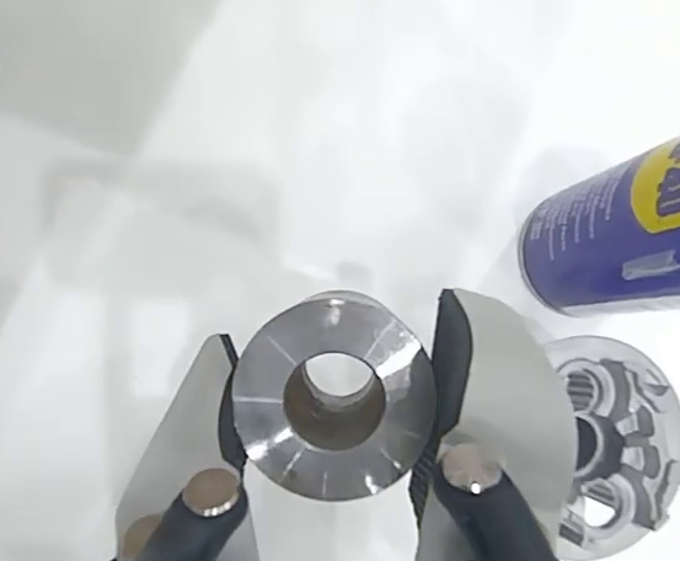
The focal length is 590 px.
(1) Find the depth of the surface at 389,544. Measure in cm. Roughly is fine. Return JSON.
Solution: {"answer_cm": 19}
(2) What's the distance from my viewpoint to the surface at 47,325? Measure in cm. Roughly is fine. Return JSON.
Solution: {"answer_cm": 18}
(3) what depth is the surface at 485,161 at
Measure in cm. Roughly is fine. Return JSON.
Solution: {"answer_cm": 20}
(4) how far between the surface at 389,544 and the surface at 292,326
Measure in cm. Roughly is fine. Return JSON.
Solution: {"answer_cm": 12}
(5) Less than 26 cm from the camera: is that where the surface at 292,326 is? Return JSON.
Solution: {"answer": true}
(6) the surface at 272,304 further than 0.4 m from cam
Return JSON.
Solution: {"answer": false}
